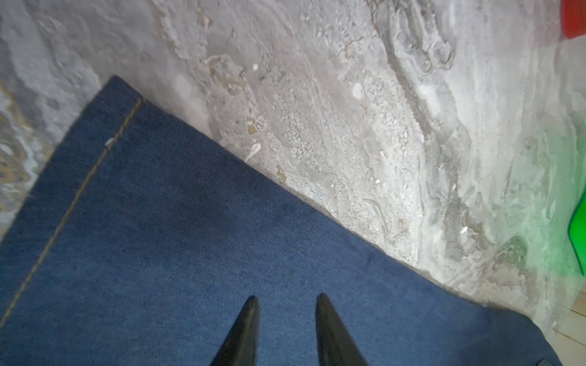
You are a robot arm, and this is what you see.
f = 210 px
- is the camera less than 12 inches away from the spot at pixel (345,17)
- yep
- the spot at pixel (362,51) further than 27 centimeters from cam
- nope
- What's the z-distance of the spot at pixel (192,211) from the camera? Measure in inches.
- around 4.7 inches
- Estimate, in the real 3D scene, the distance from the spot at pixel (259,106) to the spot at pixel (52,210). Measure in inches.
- around 4.4 inches
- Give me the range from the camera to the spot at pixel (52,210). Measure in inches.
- around 3.8 inches
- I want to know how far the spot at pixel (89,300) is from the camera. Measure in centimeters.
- around 10.8 centimeters
